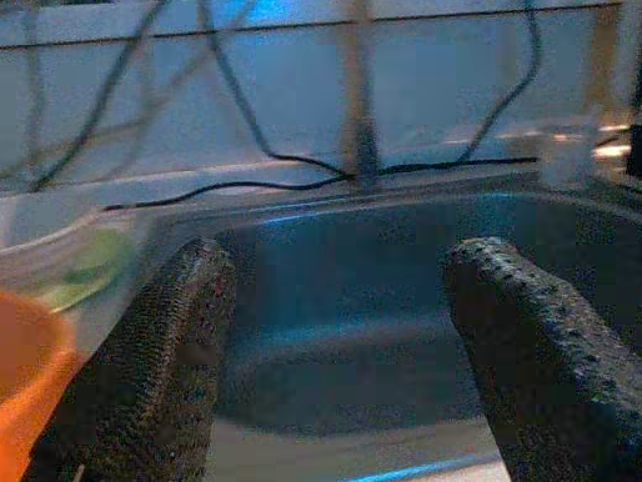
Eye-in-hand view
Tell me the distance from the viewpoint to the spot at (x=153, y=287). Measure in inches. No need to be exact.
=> That's 3 inches.
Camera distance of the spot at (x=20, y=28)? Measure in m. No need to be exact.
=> 0.52 metres, roughly.
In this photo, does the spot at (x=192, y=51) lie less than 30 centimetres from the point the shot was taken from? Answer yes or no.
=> No
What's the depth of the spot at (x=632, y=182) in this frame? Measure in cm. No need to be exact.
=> Approximately 60 centimetres.
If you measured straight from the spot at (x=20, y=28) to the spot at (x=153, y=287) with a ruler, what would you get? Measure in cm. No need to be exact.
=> Around 57 centimetres.
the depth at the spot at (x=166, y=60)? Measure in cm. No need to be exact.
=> Estimated at 56 centimetres.
